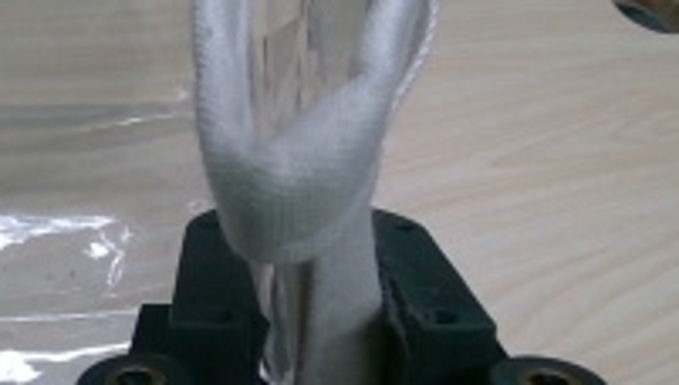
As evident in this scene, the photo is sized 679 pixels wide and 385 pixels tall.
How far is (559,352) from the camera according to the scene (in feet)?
0.954

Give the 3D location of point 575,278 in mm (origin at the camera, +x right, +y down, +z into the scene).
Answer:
(96, 36, 317)

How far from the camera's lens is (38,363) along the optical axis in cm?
23.4

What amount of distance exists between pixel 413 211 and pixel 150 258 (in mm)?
114

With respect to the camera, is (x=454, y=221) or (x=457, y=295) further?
(x=454, y=221)

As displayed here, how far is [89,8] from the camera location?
35.0 centimetres

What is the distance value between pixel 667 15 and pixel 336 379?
1.471 feet

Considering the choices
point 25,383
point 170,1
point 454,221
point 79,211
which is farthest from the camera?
point 170,1

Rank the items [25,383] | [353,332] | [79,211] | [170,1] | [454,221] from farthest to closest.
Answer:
[170,1] > [454,221] > [79,211] > [25,383] > [353,332]

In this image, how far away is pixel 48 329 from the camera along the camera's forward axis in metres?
0.242

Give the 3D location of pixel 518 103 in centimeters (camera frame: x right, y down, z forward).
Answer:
(8.6, -4.3, 38.0)

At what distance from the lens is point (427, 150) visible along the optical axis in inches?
13.54

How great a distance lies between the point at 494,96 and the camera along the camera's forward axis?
1.245 ft

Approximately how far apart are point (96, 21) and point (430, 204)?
0.180 meters

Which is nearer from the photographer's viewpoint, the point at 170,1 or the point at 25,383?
the point at 25,383

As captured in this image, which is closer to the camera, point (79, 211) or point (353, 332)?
point (353, 332)

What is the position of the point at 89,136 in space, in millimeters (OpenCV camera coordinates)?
(-106, -24, 300)

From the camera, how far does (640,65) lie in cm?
42.5

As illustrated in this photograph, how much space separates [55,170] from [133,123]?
42 mm

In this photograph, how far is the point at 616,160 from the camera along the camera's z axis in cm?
37.0

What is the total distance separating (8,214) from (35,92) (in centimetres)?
6.6

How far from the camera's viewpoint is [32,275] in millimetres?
253

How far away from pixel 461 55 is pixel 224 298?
330 millimetres
